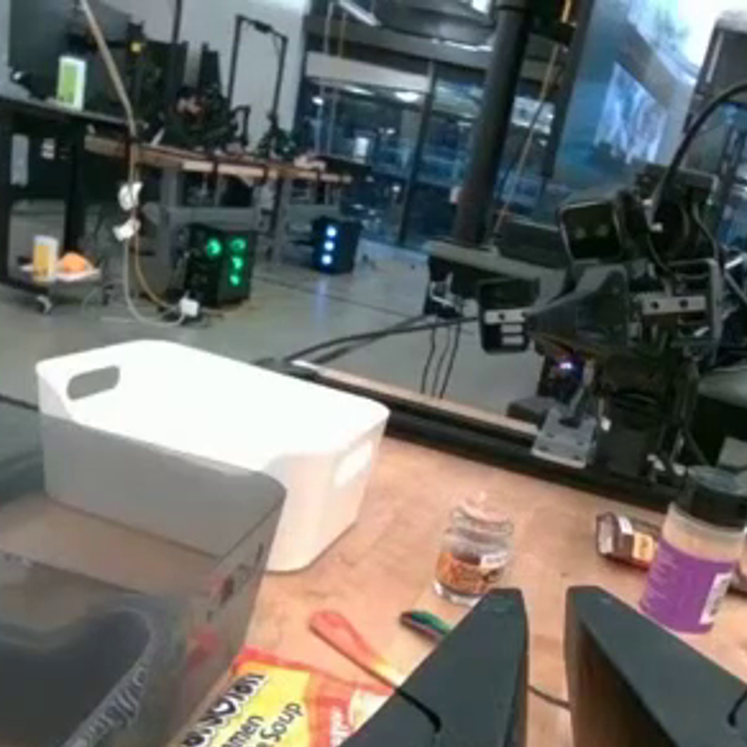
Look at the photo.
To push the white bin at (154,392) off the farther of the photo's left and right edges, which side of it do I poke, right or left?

Left.

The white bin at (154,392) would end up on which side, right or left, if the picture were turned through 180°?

Right.

